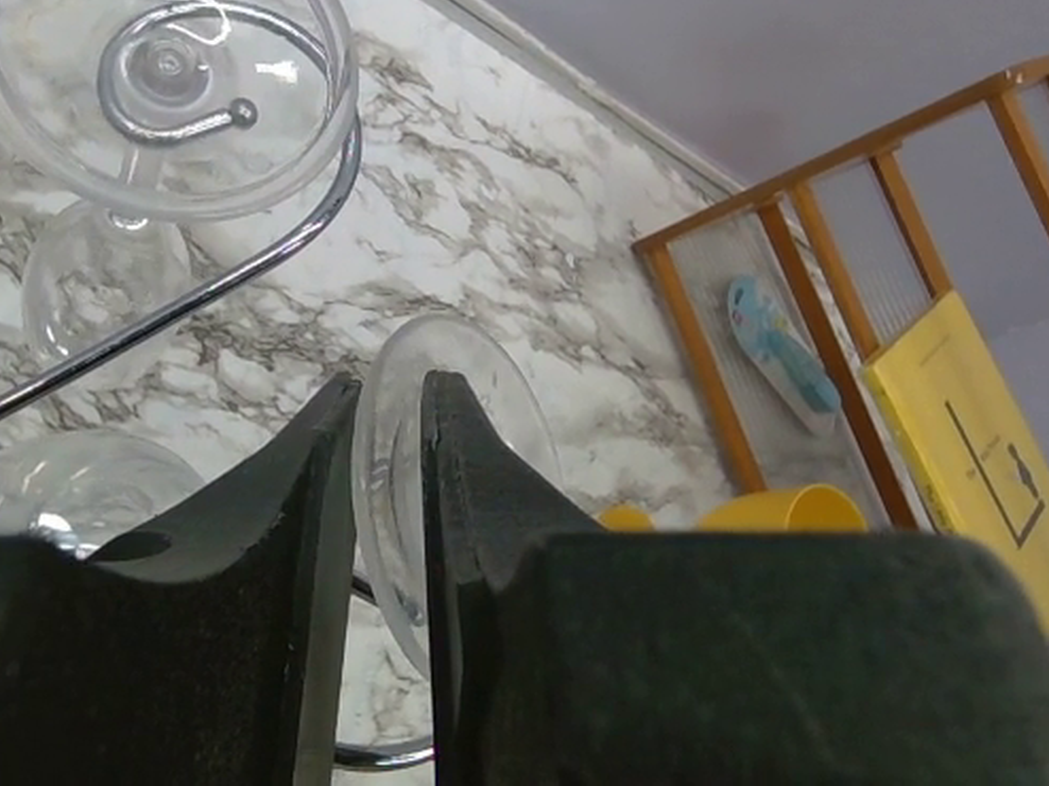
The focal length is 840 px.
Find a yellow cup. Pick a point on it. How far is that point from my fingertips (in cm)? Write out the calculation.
Where the fingertips would meet: at (394, 391), depth ≈ 14.9 cm
Yellow cup: at (812, 508), depth ≈ 48.8 cm
Ahead = object depth − fingertip depth = 48.8 − 14.9 = 33.9 cm
Right of the fingertips ≈ 23.0 cm
Down from the fingertips ≈ 11.2 cm
Distance = √(ahead² + right² + down²) = √(33.9² + 23.0² + 11.2²) = 42.5 cm
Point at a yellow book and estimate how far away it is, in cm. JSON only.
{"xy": [948, 404], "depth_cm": 55.3}
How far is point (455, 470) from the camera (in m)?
0.096
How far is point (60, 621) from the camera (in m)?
0.037
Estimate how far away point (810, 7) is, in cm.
61.9
